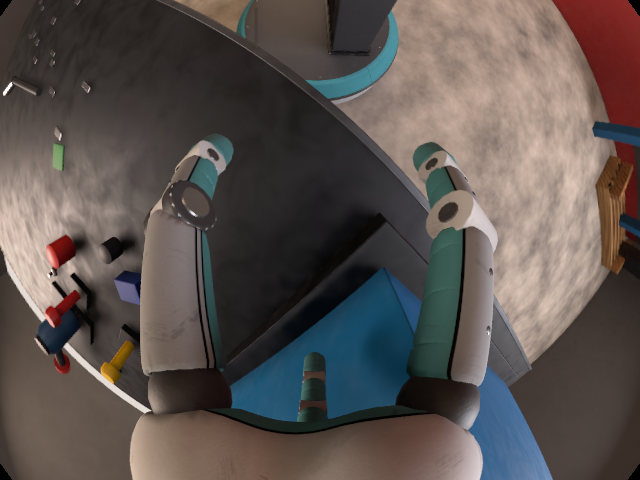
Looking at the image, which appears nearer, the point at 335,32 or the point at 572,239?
the point at 335,32

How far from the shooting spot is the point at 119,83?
0.20 metres

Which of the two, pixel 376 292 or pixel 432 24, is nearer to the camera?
pixel 376 292

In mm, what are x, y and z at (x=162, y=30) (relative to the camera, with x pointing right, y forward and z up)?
(-212, 174, 282)

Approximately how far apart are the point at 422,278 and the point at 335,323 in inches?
4.83

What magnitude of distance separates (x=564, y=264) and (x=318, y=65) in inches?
91.32

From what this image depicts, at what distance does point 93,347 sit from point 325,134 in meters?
0.88

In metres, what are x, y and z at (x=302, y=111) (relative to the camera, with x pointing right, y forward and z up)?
(-0.019, 0.233, 0.142)

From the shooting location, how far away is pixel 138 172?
25.3 centimetres

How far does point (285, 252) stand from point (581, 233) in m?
2.43

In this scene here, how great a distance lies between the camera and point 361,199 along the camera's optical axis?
273 mm

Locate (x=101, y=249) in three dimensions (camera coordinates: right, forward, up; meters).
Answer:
(-0.350, 0.261, -0.015)

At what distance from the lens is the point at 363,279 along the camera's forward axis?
10.85 inches

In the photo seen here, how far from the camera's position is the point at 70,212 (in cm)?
27.1

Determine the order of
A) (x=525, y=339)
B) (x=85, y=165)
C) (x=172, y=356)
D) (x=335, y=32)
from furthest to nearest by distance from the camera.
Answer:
(x=525, y=339)
(x=335, y=32)
(x=85, y=165)
(x=172, y=356)

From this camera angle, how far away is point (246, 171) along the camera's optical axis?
0.26 metres

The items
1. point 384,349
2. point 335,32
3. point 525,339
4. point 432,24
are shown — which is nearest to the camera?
point 384,349

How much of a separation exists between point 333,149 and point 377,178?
0.06 m

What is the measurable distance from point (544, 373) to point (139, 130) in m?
3.65

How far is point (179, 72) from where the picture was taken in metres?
0.20

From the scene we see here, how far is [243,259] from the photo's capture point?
30.5 centimetres

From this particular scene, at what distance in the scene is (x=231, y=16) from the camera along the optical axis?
2.263 ft
